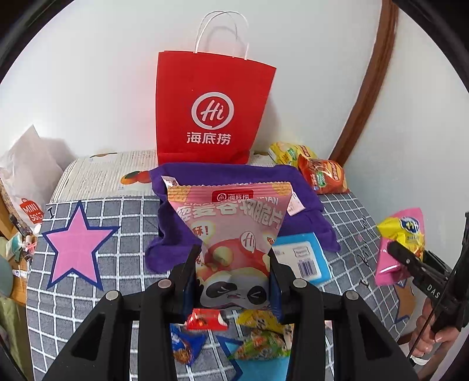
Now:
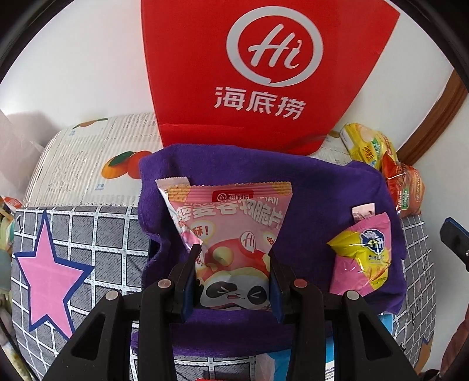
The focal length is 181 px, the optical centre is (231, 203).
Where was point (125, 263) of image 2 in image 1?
[142, 221]
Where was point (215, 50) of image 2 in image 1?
[186, 115]
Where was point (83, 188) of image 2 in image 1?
[108, 189]
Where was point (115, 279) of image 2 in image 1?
[135, 229]
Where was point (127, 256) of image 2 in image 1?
[144, 217]
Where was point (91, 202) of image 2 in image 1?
[117, 195]
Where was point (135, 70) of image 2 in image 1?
[138, 122]
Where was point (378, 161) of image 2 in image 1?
[294, 161]
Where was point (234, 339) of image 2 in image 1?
hidden
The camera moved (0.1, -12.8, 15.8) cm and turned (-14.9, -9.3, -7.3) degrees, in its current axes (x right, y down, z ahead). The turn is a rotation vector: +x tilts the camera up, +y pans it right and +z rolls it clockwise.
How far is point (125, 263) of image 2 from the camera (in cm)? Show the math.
Same point in image 1: (142, 221)
Lens distortion: too large to triangulate
Depth ≈ 15.5 cm
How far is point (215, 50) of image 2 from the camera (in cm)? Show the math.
Same point in image 1: (186, 115)
Lens distortion: too large to triangulate
Depth ≈ 10.8 cm
